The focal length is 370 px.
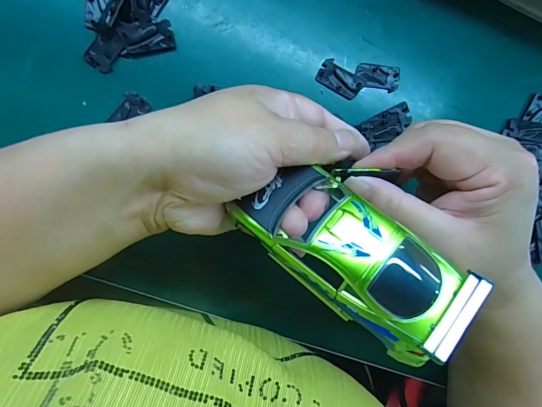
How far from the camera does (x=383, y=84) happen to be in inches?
10.97

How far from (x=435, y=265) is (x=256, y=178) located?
94 millimetres

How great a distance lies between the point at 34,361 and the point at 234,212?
114mm

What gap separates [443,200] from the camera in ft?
0.642

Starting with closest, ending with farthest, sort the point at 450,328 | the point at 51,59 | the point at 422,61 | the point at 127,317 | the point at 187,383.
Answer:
the point at 450,328
the point at 187,383
the point at 127,317
the point at 51,59
the point at 422,61

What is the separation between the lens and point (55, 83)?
254mm

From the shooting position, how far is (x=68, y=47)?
0.255m

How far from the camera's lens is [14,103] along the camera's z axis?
254 millimetres

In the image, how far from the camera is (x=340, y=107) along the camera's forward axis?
0.278m

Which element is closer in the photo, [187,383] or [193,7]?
[187,383]

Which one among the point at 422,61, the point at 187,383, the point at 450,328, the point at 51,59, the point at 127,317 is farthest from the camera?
the point at 422,61

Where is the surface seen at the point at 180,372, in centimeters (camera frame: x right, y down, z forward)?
(-4.4, 8.2, 18.3)

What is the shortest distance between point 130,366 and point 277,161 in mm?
119

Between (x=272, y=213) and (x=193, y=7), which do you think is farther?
(x=193, y=7)

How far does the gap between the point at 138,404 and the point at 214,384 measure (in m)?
0.035

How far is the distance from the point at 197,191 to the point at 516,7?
29.5 centimetres

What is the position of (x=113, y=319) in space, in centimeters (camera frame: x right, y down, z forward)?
(-8.3, 6.2, 20.2)

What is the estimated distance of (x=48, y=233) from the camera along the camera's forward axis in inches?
7.16

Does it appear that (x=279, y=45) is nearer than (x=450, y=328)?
No

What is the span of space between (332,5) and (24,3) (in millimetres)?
207

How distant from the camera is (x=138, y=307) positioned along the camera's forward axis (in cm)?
21.6

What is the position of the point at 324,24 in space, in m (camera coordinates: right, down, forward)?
(0.039, -0.130, 0.271)

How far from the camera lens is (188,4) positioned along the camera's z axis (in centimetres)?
26.0
